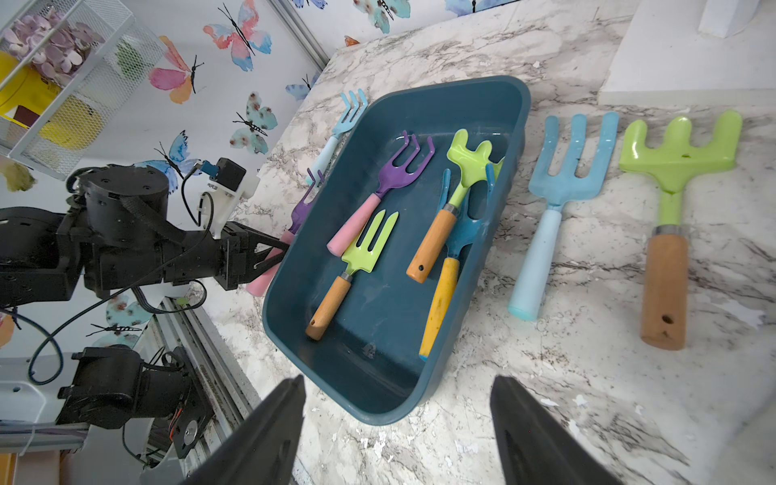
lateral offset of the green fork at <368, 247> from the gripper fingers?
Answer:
Left 3.1cm
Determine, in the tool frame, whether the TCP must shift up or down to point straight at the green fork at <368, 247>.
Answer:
Down
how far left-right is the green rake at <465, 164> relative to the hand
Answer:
Right 8.5cm
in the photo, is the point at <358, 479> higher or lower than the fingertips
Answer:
Lower
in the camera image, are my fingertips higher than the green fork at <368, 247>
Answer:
No
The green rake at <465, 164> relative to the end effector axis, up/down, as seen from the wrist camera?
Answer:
Up 2.1cm
